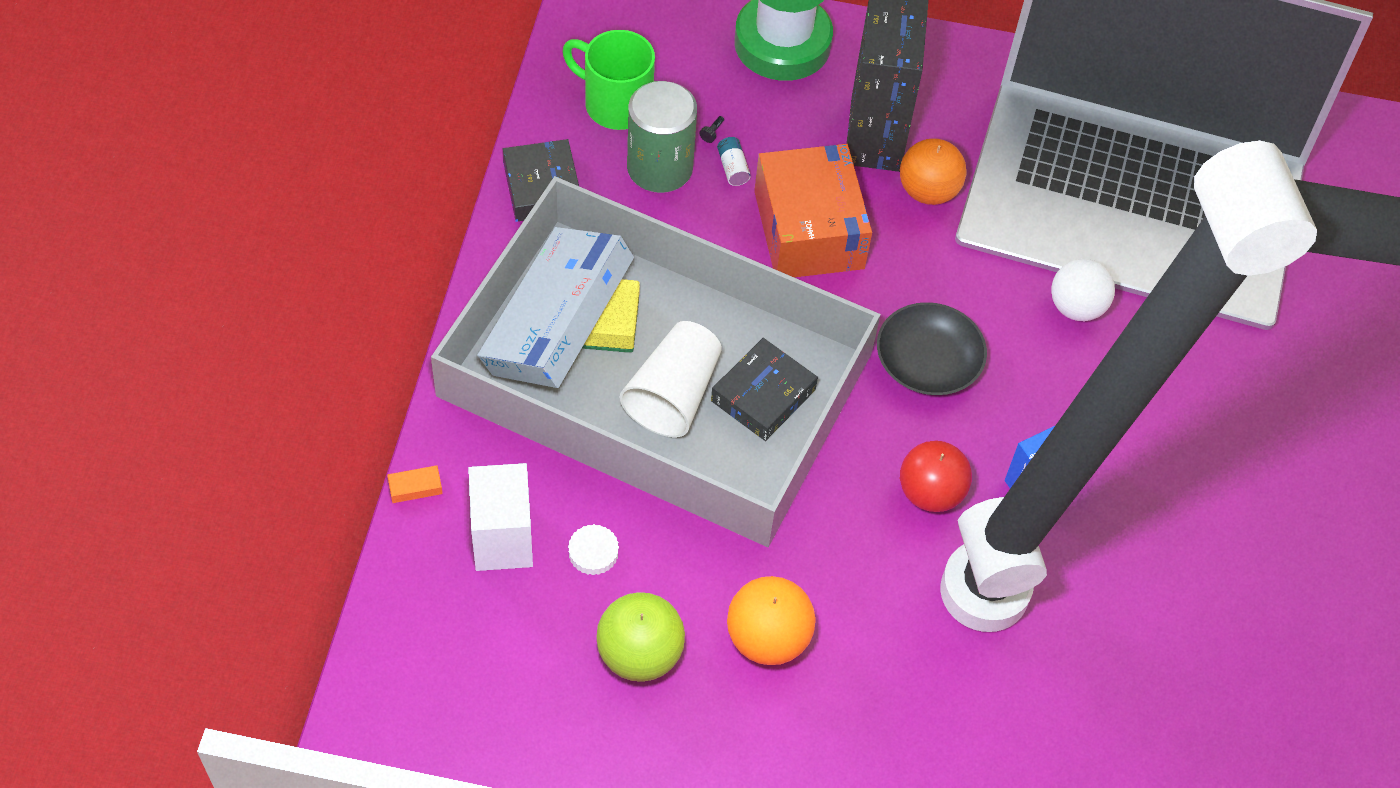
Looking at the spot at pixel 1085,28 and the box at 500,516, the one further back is the spot at pixel 1085,28.
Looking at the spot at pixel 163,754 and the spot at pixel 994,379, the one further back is the spot at pixel 163,754.
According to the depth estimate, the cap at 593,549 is 189 cm from the camera.
